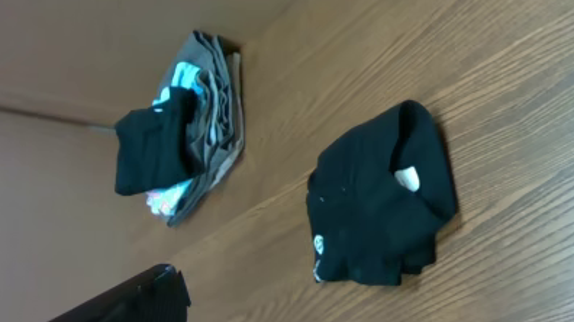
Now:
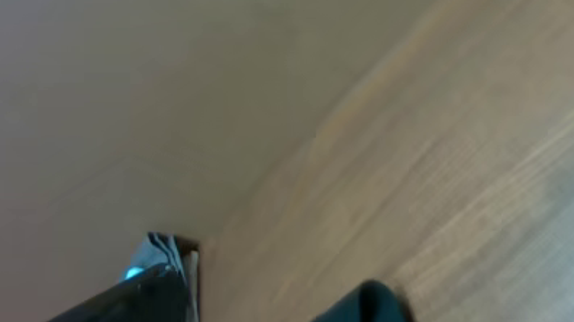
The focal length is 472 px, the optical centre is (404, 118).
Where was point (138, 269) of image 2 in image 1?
[186, 64]
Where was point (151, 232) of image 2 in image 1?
[196, 31]
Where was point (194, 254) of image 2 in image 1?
[237, 56]
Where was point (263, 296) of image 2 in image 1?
[303, 101]
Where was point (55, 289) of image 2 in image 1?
[111, 72]
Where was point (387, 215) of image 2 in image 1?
[430, 41]
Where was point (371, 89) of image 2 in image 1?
out of view
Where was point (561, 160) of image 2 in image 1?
out of view
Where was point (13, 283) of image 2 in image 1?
[74, 62]
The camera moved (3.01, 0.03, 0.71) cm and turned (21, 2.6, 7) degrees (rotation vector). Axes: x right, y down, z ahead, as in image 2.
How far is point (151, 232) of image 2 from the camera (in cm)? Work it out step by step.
Match in image 1: (196, 31)
Lens distortion: small
Corrected for the turn = (196, 31) rotated by (-21, -2.6, -7) degrees = (169, 234)
Parallax in x = 169 - 151 = 18 px
Pixels from centre = 169 - 404 = -235 px
Depth = (focal length * move right - pixels from centre * move ahead) / parallax = (472 * 3.01 - (-235) * 0.71) / 18 = (1420.72 - (-166.85)) / 18 = 1587.57 / 18 = 88.2 cm
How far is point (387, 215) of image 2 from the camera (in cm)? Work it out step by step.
Match in image 1: (430, 41)
Lens distortion: small
Corrected for the turn = (430, 41) rotated by (-21, -2.6, -7) degrees = (410, 214)
Parallax in x = 410 - 387 = 23 px
Pixels from centre = 410 - 404 = 6 px
Depth = (focal length * move right - pixels from centre * move ahead) / parallax = (472 * 3.01 - 6 * 0.71) / 23 = (1420.72 - 4.26) / 23 = 1416.46 / 23 = 61.6 cm
